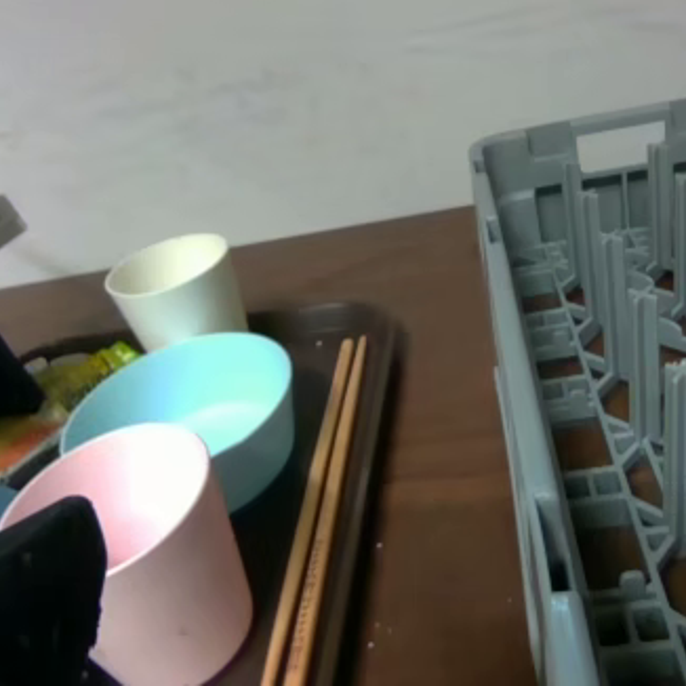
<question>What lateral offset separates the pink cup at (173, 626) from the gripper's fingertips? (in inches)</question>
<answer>From here, 3.4 inches to the left.</answer>
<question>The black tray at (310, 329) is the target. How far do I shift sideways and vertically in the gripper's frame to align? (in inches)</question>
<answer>Shift 3.3 inches to the left and 5.6 inches down.</answer>
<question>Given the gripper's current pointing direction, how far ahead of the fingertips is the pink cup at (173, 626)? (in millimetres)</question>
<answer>Approximately 90 millimetres.</answer>
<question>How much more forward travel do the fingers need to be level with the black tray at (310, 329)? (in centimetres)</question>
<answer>That'd be 35.4 centimetres.</answer>
